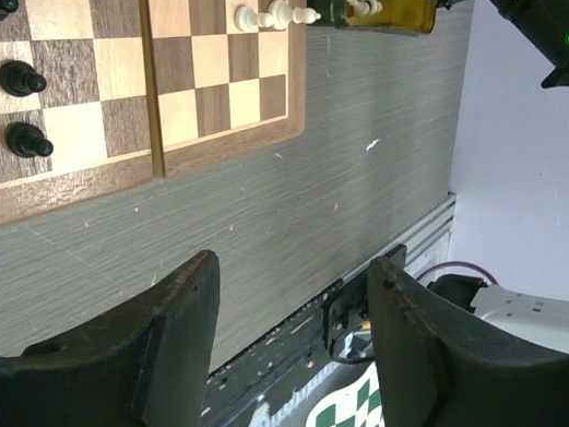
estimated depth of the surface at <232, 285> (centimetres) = 41.1
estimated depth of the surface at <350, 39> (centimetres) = 45.2
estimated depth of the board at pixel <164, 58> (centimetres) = 26.6
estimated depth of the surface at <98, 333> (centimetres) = 8.1
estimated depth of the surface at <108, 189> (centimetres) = 26.2
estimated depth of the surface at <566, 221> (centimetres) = 72.0
